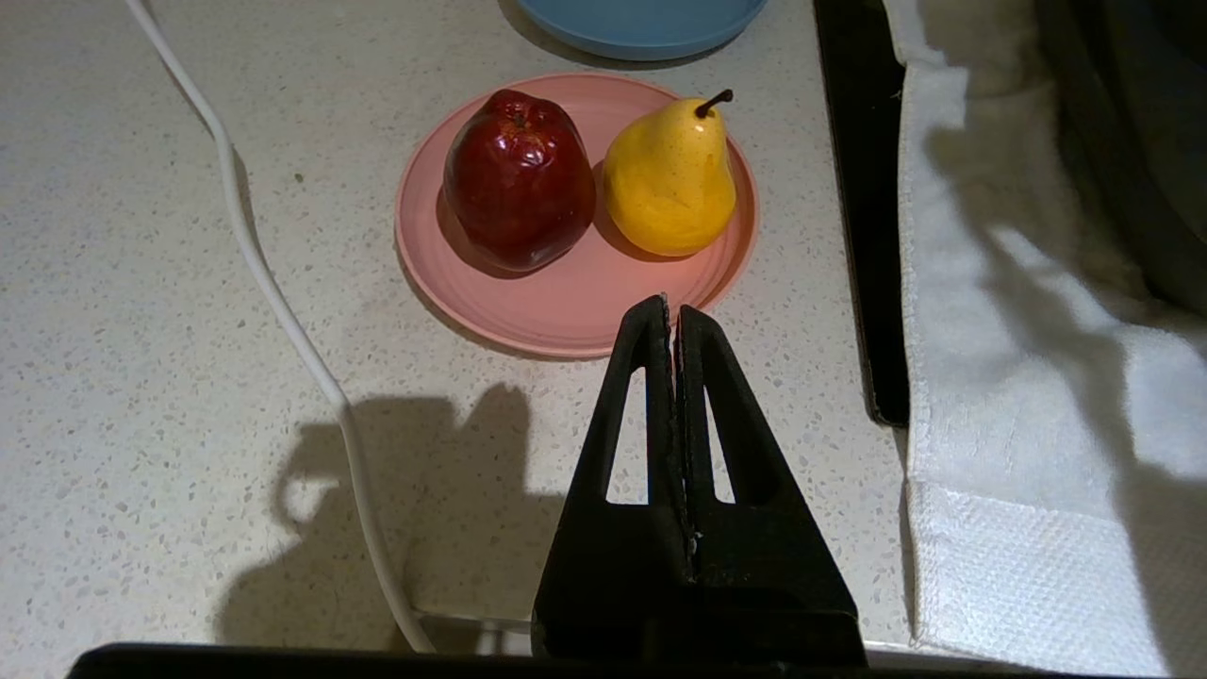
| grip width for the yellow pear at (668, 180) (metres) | 0.063 |
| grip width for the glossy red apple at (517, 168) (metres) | 0.067 |
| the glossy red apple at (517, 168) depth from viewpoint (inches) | 10.7 |
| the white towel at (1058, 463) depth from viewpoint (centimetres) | 29.2 |
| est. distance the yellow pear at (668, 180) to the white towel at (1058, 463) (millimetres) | 230 |
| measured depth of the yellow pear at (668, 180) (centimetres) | 29.2 |
